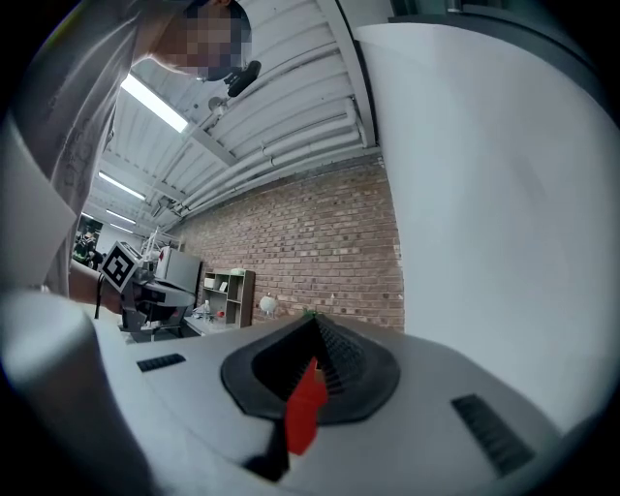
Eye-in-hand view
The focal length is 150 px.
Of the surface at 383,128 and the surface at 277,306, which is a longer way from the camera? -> The surface at 277,306 sits farther back.
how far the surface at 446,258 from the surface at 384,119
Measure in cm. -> Approximately 106 cm.
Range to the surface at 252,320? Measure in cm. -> About 136 cm from the camera.
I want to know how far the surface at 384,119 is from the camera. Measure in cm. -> I'd say 81 cm.
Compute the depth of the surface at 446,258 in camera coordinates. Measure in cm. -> It's 32 cm away.
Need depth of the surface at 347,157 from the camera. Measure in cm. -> Roughly 149 cm from the viewpoint.
